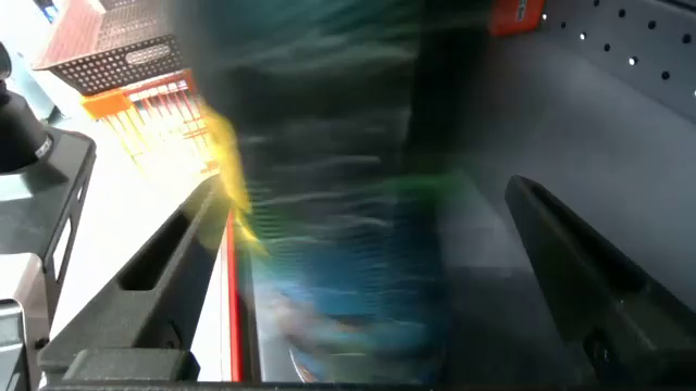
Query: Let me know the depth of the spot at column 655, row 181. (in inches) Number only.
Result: 8.5
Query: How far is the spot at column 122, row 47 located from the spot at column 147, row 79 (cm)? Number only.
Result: 6.5
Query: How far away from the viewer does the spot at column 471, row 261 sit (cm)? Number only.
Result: 19.3
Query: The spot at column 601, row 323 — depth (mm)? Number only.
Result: 77
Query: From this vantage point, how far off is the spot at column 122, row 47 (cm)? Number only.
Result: 60.7
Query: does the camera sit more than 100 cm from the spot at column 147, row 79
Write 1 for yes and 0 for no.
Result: 0
